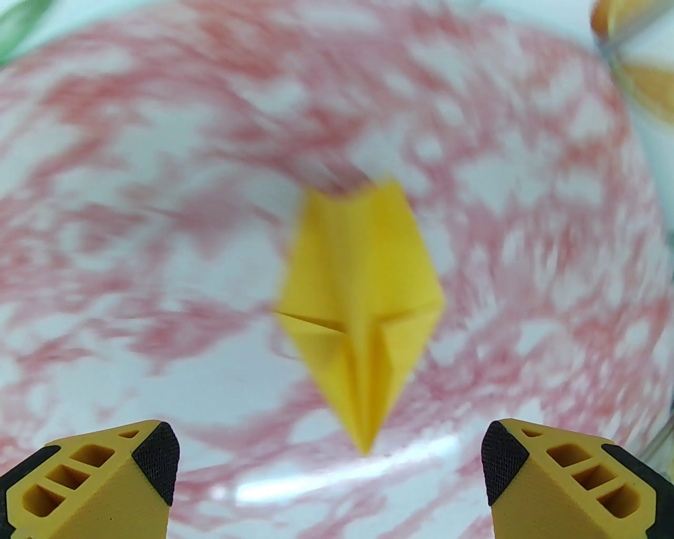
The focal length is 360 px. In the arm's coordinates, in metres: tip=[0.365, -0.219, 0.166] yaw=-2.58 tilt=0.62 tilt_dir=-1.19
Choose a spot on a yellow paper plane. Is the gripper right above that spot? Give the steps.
Yellow paper plane: at (361, 303)
Where the gripper would land: (278, 364)
Gap right in the image ≈ 0.062 m
Gap up in the image ≈ 0.045 m
Image right, in the arm's axes = (cos(yaw), sin(yaw)) = (cos(-2.58), sin(-2.58)) = (-0.846, -0.533)
Image up, in the arm's axes = (-sin(yaw), cos(yaw)) = (0.533, -0.846)
Move = gap right · image right + gap up · image up = 0.062 · (-0.846, -0.533) + 0.045 · (0.533, -0.846) = (-0.028, -0.071) m
Goal = tip + move = (0.365, -0.219) + (-0.028, -0.071) = (0.337, -0.290) m
Distance to move = √((-0.028)² + (-0.071)²) = 0.076 m
Lined up (within 0.02 m)? 0.076 ≥ 0.02, so no
